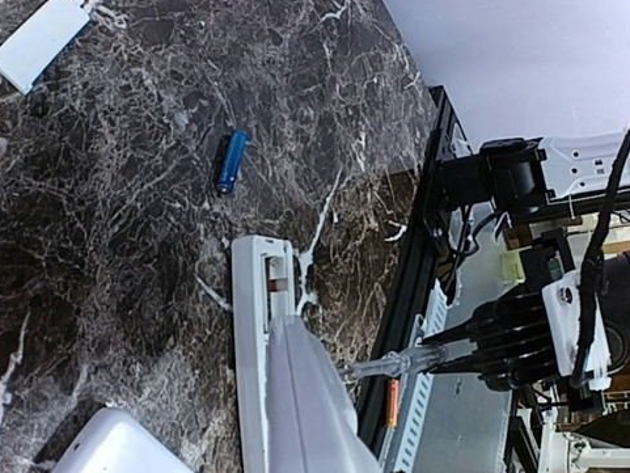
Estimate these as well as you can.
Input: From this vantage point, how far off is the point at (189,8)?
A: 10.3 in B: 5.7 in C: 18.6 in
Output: A
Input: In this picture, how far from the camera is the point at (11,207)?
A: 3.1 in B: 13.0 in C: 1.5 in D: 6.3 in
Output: D
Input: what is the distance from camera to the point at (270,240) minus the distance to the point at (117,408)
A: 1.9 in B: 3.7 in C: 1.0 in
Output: B
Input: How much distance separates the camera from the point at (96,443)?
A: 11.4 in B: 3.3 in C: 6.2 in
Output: C
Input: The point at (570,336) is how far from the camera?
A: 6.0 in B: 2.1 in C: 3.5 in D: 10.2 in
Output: A
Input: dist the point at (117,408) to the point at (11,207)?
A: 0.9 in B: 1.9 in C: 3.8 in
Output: C
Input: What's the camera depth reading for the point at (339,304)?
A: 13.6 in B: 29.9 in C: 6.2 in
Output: A
